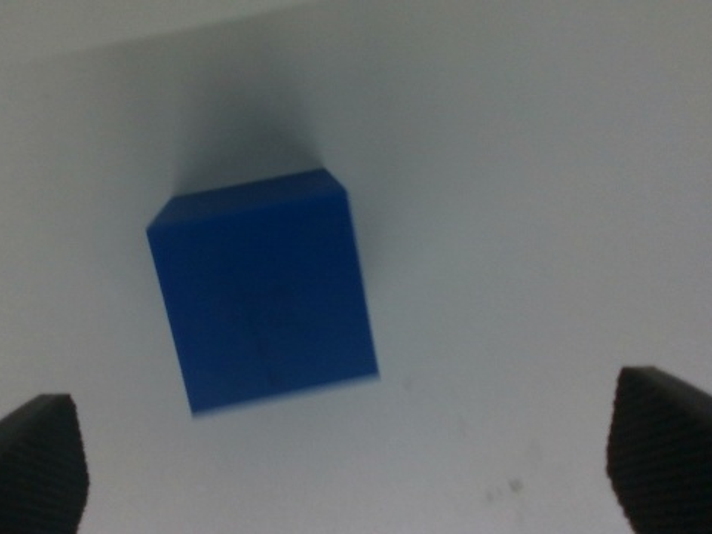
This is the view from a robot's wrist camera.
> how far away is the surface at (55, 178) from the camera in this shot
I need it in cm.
Around 20.6cm.
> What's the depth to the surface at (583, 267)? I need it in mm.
That's 234mm.
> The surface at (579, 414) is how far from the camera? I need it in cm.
Its depth is about 25.0cm.
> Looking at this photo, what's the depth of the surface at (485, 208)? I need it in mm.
225mm, roughly.
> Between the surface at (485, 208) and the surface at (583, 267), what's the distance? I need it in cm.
roughly 4.1cm
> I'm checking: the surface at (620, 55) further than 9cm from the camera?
yes
